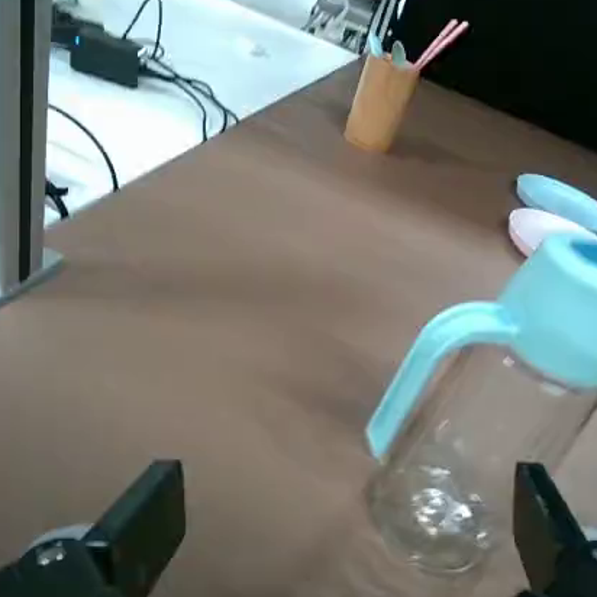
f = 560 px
Give the depth of the jar at (x=476, y=476) relative to the camera.
Answer: roughly 30.0 cm
Is the jar at (x=476, y=476) leftward or rightward of the gripper?
Answer: right
